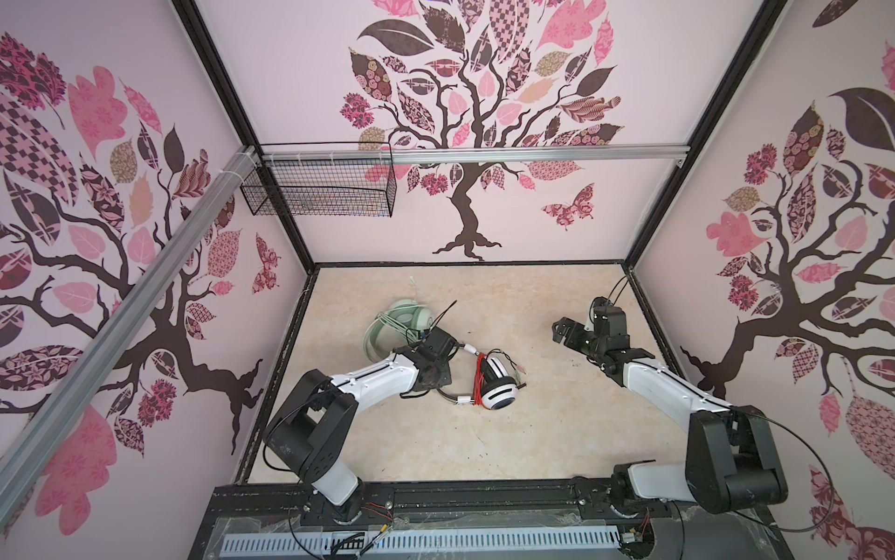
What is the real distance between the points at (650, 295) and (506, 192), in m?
0.63
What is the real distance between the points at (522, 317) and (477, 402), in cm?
34.1
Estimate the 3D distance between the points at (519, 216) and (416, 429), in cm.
74.1
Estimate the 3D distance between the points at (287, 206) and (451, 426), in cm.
81.9
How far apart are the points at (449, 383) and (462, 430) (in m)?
0.14
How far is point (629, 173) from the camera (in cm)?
102.5
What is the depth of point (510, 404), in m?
0.88
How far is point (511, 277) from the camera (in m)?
1.20
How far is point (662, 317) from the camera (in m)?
1.12
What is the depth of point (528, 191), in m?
1.07
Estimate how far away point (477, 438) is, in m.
0.85
